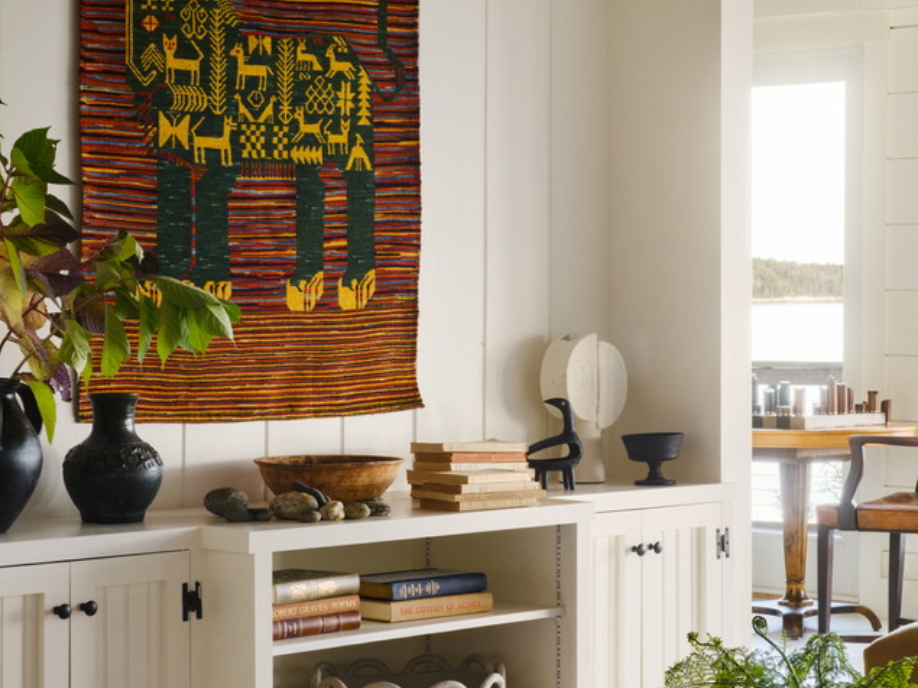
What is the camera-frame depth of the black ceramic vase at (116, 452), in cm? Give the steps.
Edge pixels: (112, 392), (112, 524)
Physical size parallel to the image plane ≈ 28.9 cm
Apparent size = 524 − 392 = 132 px
Focal length ≈ 2060 px
Distance = focal length × physical size / apparent size = 2060 × 28.9 / 132 = 451.0 cm
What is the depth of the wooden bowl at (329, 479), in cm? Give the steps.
Edge pixels: (253, 460), (403, 460)
Physical size parallel to the image plane ≈ 35.2 cm
Apparent size = 403 − 253 = 150 px
Distance = focal length × physical size / apparent size = 2060 × 35.2 / 150 = 483.4 cm
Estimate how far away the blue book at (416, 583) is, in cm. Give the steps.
Edge pixels: (359, 588), (487, 580)
Physical size parallel to the image plane ≈ 30.7 cm
Apparent size = √((487 − 359)² + (588 − 580)²) = 128 px
Distance = focal length × physical size / apparent size = 2060 × 30.7 / 128 = 494.1 cm
